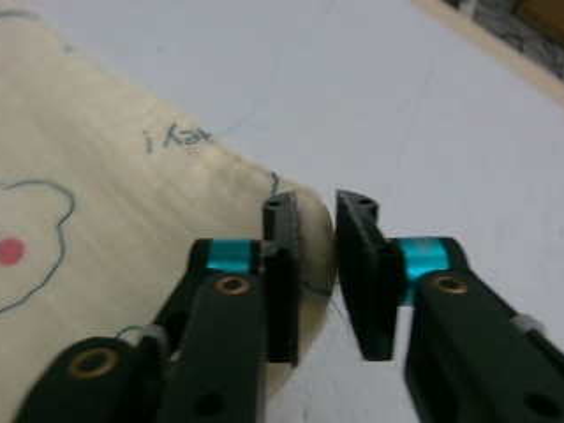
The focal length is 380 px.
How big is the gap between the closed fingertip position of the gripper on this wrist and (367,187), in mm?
71

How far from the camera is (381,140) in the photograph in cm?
19.1

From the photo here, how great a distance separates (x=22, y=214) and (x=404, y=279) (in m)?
0.117

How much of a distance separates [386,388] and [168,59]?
0.525 ft

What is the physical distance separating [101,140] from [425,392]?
5.16 inches

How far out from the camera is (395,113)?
20.3 centimetres

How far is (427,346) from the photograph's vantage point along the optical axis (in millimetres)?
65

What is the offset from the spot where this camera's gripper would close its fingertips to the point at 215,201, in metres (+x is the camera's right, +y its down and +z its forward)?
(-0.030, -0.010, 0.021)

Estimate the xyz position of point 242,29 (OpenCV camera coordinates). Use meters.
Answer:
(-0.020, -0.092, 0.192)

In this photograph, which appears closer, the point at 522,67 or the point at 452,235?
the point at 452,235

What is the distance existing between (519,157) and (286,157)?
148mm

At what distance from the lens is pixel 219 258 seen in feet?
0.257

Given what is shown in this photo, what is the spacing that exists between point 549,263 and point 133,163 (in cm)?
20.1

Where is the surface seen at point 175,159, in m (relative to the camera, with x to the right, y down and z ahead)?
(-0.041, -0.020, 0.147)

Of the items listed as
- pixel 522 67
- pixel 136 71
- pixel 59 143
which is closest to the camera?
pixel 59 143

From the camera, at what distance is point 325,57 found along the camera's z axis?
0.668ft

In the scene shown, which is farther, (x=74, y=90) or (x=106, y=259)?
(x=74, y=90)

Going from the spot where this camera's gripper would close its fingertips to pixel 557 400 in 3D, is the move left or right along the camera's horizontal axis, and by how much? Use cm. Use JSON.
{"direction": "right", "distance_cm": 2.5}

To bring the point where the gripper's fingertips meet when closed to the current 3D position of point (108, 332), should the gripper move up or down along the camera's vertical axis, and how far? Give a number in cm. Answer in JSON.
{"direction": "down", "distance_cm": 3.0}

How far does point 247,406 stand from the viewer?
0.044 meters

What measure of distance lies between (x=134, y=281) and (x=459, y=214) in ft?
0.490

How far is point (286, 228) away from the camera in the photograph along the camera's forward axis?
8.5 centimetres

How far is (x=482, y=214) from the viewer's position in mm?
192

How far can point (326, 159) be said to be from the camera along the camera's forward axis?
17.3 cm

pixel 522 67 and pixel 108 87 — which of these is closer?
pixel 108 87

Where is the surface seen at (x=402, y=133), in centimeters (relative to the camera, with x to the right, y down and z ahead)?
(6.2, -4.1, 19.9)

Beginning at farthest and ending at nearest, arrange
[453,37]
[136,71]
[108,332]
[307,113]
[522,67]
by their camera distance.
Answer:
[522,67]
[453,37]
[307,113]
[136,71]
[108,332]
